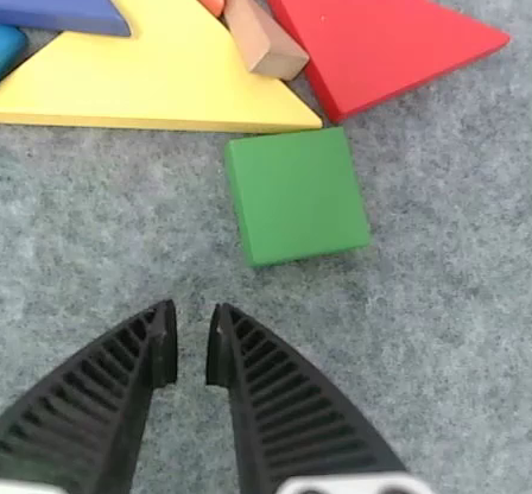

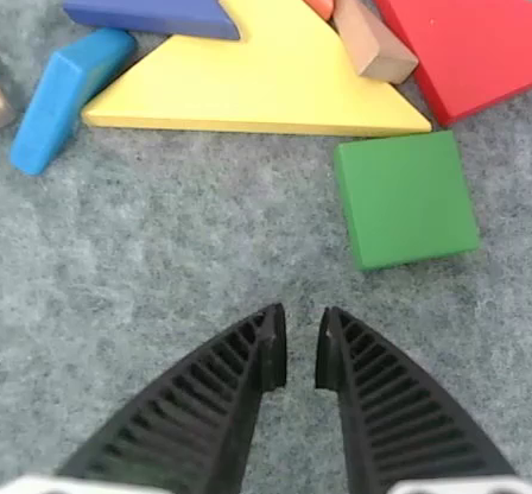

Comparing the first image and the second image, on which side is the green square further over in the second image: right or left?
right
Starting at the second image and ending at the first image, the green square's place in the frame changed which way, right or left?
left
